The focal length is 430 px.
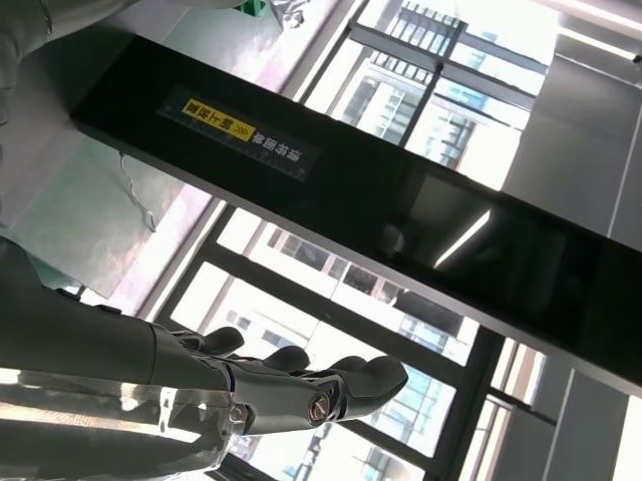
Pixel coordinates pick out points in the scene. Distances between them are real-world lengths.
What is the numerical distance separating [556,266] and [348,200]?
0.782 feet

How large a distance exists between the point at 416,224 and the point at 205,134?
0.893 feet

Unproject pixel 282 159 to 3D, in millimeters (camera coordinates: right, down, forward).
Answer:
(-47, -96, 513)

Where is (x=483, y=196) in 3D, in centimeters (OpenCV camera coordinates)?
(18.7, -5.1, 51.5)

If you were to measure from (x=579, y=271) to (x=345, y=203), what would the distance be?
0.870 feet

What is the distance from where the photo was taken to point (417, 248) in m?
0.487

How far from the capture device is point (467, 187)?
518 millimetres

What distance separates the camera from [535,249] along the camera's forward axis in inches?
19.50

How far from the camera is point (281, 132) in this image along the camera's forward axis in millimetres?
526

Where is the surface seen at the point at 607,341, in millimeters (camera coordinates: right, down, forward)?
(296, 105, 465)

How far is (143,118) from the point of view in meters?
0.518

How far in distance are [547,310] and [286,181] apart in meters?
0.316

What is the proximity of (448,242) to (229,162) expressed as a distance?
0.268 metres

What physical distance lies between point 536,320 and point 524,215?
0.119 meters

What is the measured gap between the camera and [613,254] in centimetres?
49.7

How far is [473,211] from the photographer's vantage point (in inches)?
19.99

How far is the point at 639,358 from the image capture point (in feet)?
1.508

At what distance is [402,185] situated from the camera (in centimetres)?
51.4
